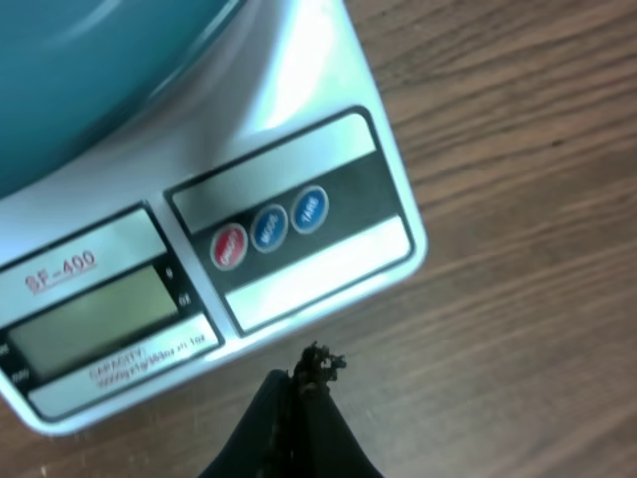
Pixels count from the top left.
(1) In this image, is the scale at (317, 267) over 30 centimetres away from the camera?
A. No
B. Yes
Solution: A
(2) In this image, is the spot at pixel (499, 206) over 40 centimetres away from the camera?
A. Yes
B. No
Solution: B
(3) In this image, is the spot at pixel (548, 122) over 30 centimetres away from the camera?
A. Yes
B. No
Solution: B
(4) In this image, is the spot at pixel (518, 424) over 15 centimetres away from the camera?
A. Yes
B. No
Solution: A
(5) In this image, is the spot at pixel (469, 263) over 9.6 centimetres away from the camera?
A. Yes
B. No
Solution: A
